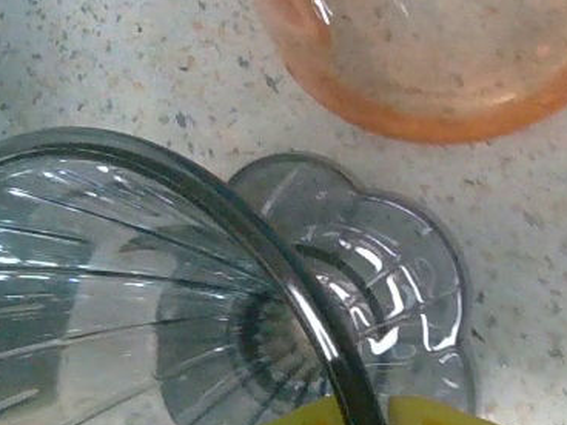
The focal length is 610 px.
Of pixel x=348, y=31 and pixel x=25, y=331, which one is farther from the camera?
pixel x=348, y=31
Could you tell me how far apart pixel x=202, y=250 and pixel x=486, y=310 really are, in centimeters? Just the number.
7.6
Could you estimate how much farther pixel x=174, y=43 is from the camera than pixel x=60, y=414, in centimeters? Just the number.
4.3
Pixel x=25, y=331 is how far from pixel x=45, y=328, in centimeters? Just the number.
0.4
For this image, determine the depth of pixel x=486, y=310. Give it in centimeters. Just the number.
15.8
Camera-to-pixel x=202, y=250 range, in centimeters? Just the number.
14.8
